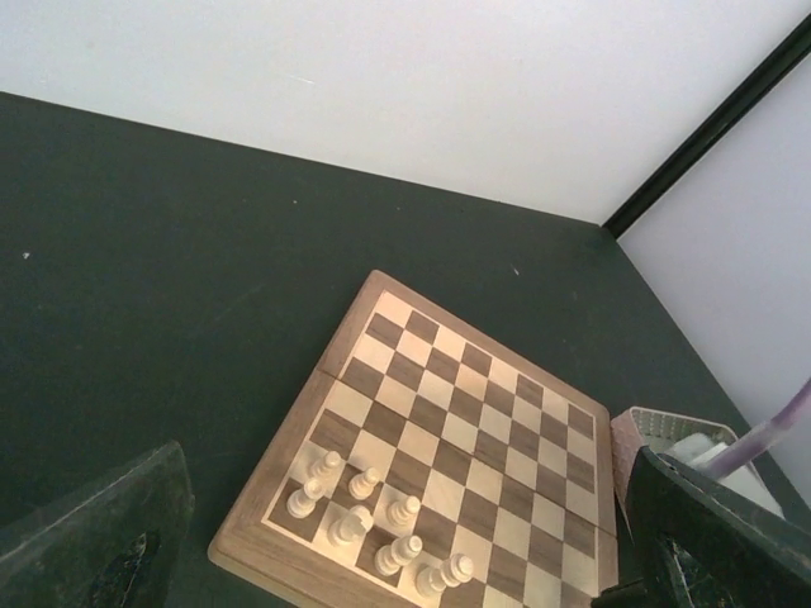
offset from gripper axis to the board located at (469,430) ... 4.6 cm to the right / 19.5 cm down.
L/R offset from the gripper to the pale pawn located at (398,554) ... 0.8 cm to the left.
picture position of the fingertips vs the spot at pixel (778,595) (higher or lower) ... Higher.
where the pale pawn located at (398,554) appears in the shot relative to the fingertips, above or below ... Below.
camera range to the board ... 40.8 cm.
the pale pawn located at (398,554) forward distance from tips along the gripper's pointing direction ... 12.5 cm.
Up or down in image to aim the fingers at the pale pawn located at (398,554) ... Down.
